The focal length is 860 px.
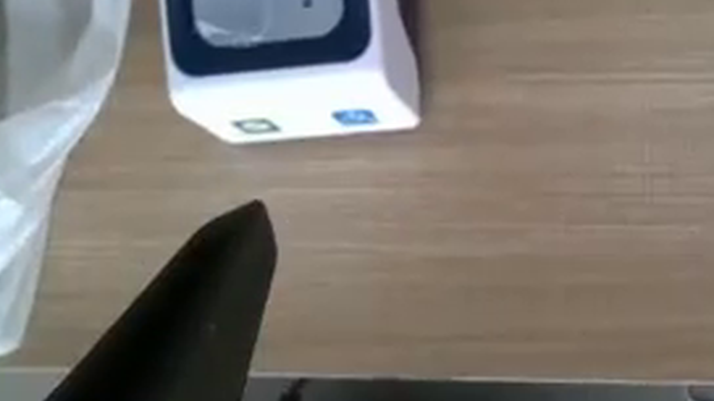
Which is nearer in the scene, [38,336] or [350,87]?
[350,87]

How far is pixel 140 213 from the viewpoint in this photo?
424 millimetres

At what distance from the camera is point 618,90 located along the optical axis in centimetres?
36.3

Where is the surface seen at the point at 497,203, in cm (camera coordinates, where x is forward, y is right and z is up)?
(37.2, 6.1, -0.1)

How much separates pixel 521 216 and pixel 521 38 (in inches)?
3.14

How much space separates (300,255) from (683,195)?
0.561 feet

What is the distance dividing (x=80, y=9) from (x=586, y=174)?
0.753ft

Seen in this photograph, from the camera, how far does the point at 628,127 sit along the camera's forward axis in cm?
35.9

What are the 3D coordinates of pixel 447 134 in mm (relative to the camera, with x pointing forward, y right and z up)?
(384, 41, 29)

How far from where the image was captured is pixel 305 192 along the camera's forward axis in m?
0.400

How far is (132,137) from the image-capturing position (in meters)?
0.431

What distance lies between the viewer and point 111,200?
0.429 m

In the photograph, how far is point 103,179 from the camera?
432mm

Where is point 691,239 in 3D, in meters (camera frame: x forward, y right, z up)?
(0.344, 0.140, -0.016)

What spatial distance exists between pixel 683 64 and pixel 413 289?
0.503 ft

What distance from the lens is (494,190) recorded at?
0.374 m

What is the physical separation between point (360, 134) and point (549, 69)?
8.9cm

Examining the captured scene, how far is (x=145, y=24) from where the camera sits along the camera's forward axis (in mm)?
436

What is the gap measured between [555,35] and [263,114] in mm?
129
